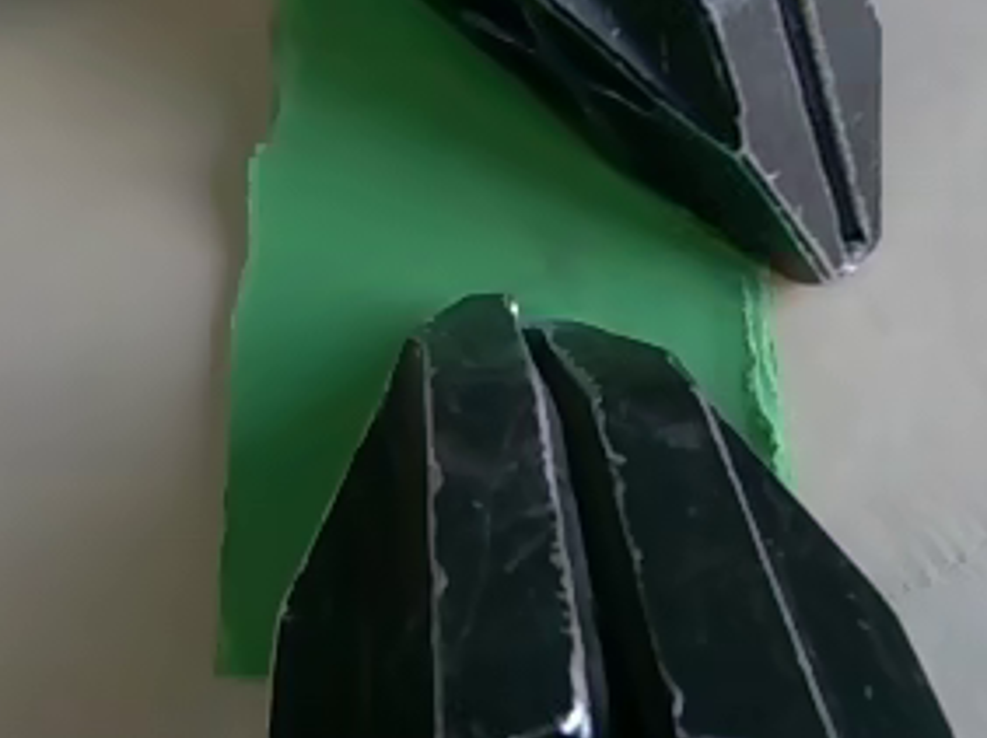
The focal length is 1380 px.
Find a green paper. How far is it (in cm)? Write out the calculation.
Location: (414, 187)
Opposite edges: (251, 253), (761, 278)
Span in pixels = √((761 - 251)² + (278 - 253)²) = 511 px
Actual span ≈ 4.1 cm
Depth = focal length · actual span / span in pixels = 1380 · 4.1 / 511 = 11.1 cm
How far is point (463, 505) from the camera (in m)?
0.067
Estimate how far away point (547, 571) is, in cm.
6.4
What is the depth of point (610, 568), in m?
0.066
